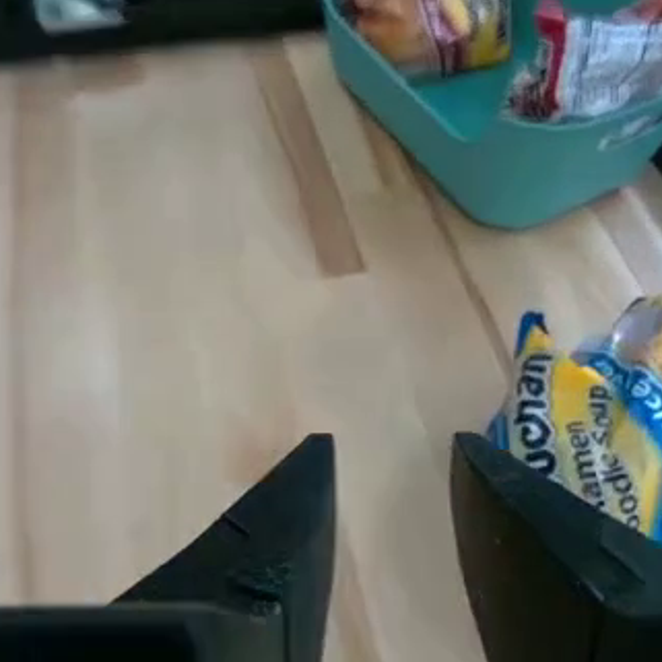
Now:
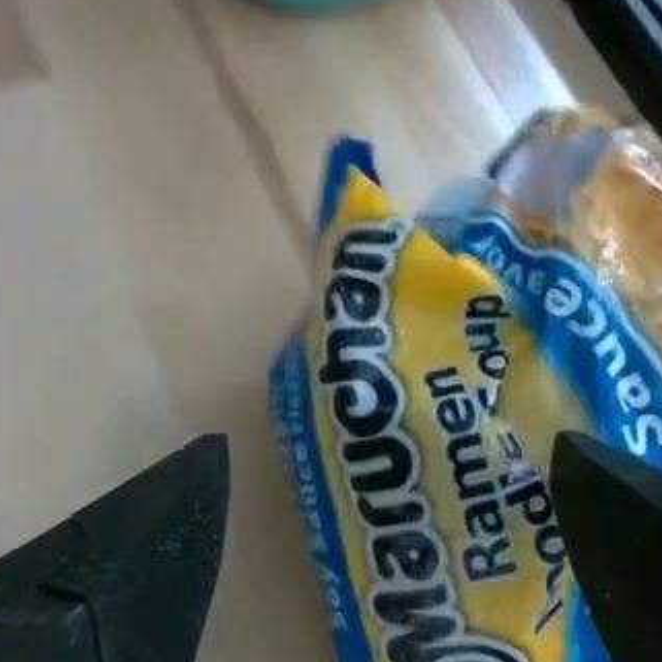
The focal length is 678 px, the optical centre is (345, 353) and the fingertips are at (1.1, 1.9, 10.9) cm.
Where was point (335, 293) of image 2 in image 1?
[522, 383]
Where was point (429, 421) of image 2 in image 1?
[566, 444]
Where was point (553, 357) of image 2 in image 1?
[635, 419]
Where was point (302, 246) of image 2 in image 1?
[505, 363]
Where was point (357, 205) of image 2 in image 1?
[535, 343]
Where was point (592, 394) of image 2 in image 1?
[656, 438]
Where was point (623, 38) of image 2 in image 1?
out of view
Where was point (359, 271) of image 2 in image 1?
[534, 372]
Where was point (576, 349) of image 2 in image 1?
[647, 415]
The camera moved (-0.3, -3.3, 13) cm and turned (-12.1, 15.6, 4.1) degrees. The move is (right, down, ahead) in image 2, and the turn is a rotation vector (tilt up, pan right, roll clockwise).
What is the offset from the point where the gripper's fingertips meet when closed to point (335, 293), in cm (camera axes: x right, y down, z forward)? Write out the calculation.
In image 1: (522, 383)
Lens distortion: small
Without the rotation = (522, 383) rotated by (12.1, -15.6, -4.1) degrees = (331, 233)
Disparity in y = 233 - 293 = -60 px
Pixels from centre = 233 - 353 = -120 px
Depth = (focal length × move down - pixels from centre × move ahead) / disparity = (678 × (-3.3) - (-120) × 13) / (-60) = (-2237.4 - (-1560)) / (-60) = -677.4 / (-60) = 11.3 cm
Right of the camera = (x - centre x) × depth / focal length = (335 - 345) × 11.3 / 678 = -0.2 cm
Down from the camera = (y - centre y) × depth / focal length = (293 - 353) × 11.3 / 678 = -1.0 cm
Offset = (right, down, depth) - fingertips = (-0.2, -1.0, 11.3) - (1.1, 1.9, 10.9) = (-1.3, -2.9, 0.4) cm
Would closing now pinch that exact spot? no
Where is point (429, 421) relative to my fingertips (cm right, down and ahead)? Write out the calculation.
In image 1: (566, 444)
Lens distortion: small
Without the rotation = (566, 444) rotated by (12.1, -15.6, -4.1) degrees = (374, 290)
Disparity in y = 290 - 421 = -131 px
Pixels from centre = 290 - 353 = -63 px
Depth = (focal length × move down - pixels from centre × move ahead) / disparity = (678 × (-3.3) - (-63) × 13) / (-131) = (-2237.4 - (-819)) / (-131) = -1418.4 / (-131) = 10.8 cm
Right of the camera = (x - centre x) × depth / focal length = (429 - 345) × 10.8 / 678 = 1.3 cm
Down from the camera = (y - centre y) × depth / focal length = (421 - 353) × 10.8 / 678 = 1.1 cm
Offset = (right, down, depth) - fingertips = (1.3, 1.1, 10.8) - (1.1, 1.9, 10.9) = (0.2, -0.8, -0.1) cm
Would closing now pinch that exact spot? yes
